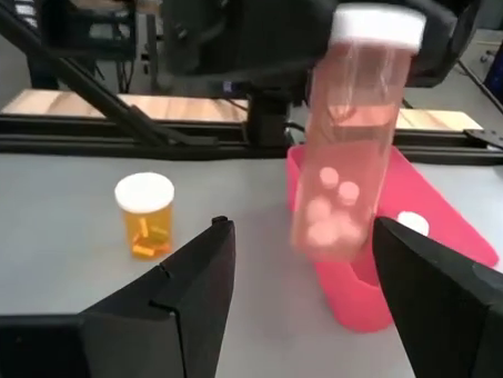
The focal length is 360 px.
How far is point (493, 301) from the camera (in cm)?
5.9
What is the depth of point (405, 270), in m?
0.085
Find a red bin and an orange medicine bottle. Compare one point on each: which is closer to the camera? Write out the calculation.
Red bin: at (356, 298), depth ≈ 25.1 cm
Orange medicine bottle: at (144, 214), depth ≈ 28.7 cm
Compare the depths: 25.1 < 28.7
Answer: red bin
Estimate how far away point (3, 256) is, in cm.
30.3
